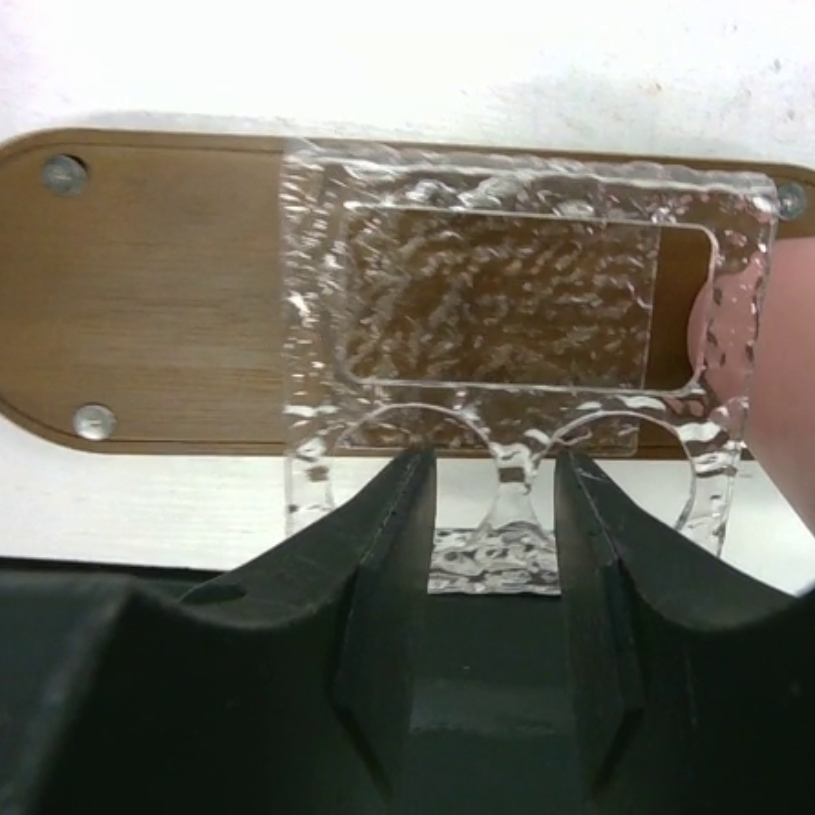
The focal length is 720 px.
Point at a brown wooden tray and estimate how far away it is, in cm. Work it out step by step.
Position in the image: (127, 295)
Endpoints: (105, 132), (105, 450)
Apparent span = 450 - 132 = 318 px
Physical span ≈ 9.9 cm
Depth = focal length · physical span / apparent span = 720 · 9.9 / 318 = 22.4 cm
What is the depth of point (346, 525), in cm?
9.8
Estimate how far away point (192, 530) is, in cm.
27.0
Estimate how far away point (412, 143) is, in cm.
24.0
